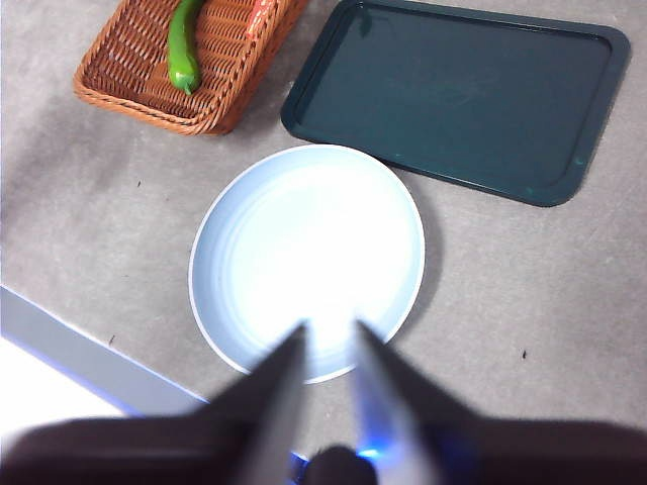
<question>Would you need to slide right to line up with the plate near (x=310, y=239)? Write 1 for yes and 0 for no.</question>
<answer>0</answer>
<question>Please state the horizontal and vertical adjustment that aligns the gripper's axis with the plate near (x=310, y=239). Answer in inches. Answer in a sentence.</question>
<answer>To line the gripper up with the plate near (x=310, y=239) in its own frame, it should move 0.7 in left and 2.7 in down.</answer>
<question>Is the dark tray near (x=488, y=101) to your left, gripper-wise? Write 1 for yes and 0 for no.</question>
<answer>0</answer>
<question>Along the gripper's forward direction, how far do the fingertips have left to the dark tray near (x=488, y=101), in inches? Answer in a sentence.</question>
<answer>Ignoring sideways offset, the dark tray near (x=488, y=101) is ahead of the fingertips along the gripper's axis by 11.1 in.</answer>
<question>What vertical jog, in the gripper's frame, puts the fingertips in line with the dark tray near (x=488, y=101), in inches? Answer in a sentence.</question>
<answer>The gripper's vertical error to the dark tray near (x=488, y=101), expressed in its own frame, is 1.7 in up.</answer>
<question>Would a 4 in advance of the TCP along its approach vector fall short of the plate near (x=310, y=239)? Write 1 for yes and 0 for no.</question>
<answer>1</answer>
